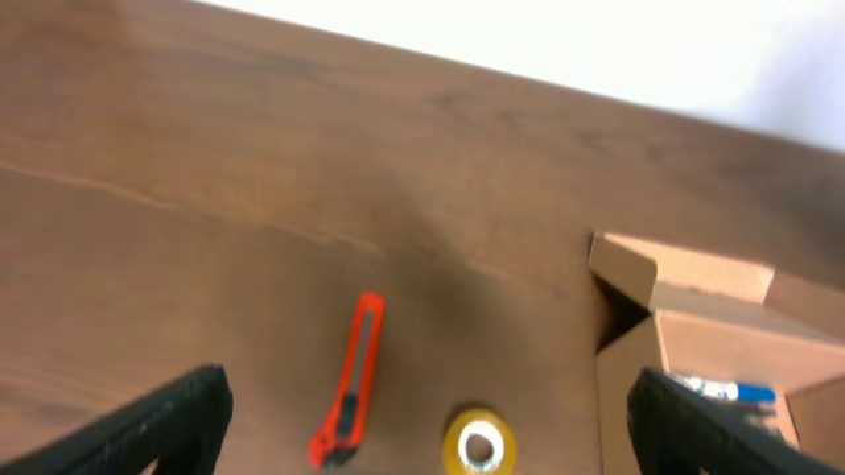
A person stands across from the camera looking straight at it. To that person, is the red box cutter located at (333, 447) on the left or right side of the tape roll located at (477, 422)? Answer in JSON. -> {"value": "right"}
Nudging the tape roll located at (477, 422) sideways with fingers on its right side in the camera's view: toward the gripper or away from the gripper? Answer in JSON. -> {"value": "toward the gripper"}
